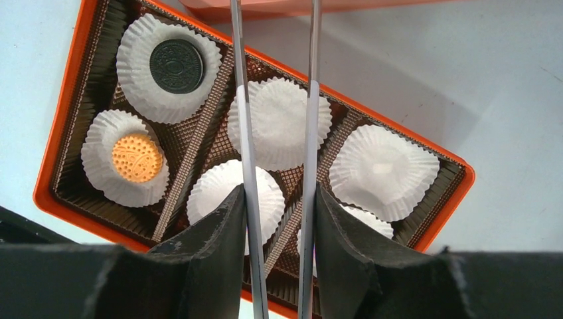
Are the gripper fingertips closer than 15 inches to the orange box located at column 48, row 203? Return a boolean. -> True
Give the distance from the end effector fingertips to the orange cookie located at column 135, row 154. -> I'd put it at 7.3 inches.
Sideways distance, fingertips to the black cookie located at column 176, row 62? -> Just about 3.6 inches left.
What is the forward (approach-axis) distance from the jaw tips to the black cookie located at column 176, row 62? -> Estimated 5.5 inches.
